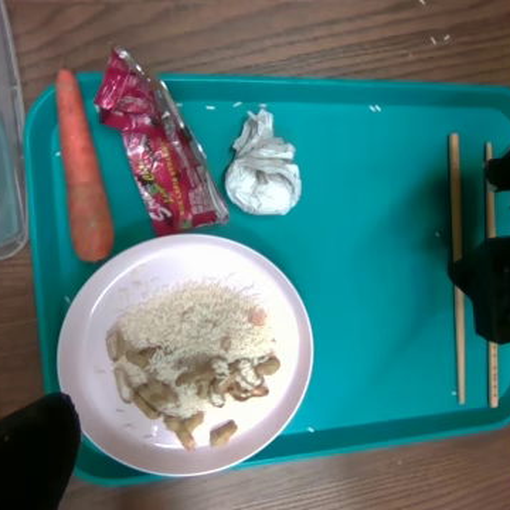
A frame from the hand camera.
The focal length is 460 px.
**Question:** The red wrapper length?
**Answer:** 4.8 inches

